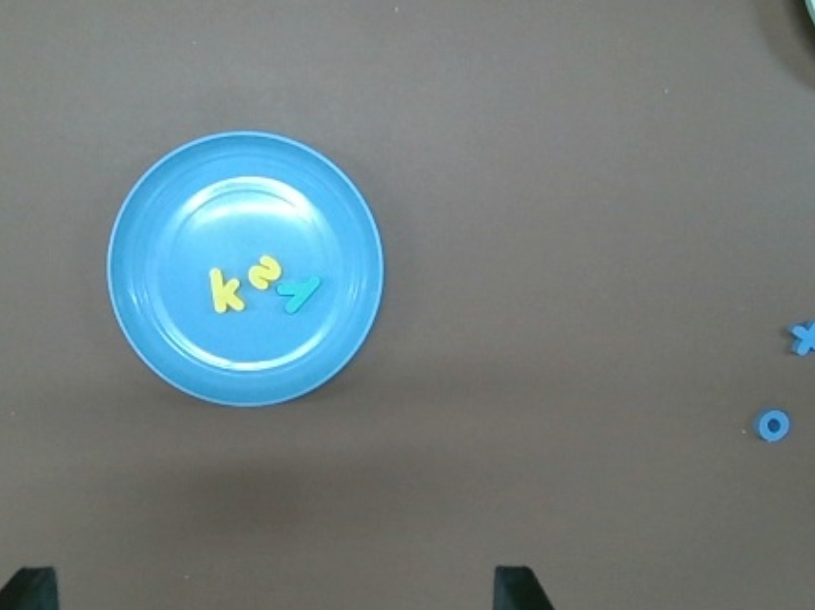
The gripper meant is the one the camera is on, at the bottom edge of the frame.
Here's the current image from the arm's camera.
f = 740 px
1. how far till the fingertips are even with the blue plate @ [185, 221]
Looks like 384 mm.
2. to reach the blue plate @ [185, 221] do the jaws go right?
no
